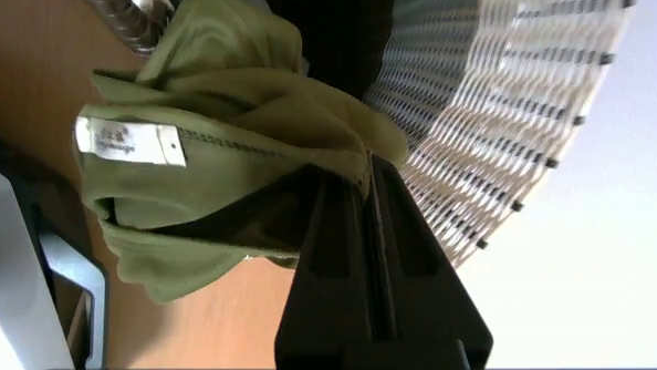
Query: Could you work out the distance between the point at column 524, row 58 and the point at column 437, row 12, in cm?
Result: 13.0 centimetres
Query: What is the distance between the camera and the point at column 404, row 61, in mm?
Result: 465 millimetres
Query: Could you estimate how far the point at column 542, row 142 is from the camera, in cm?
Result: 30.0 centimetres
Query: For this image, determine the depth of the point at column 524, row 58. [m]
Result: 0.318 metres
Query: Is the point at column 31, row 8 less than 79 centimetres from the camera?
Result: yep
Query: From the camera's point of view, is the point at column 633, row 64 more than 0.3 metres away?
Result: yep
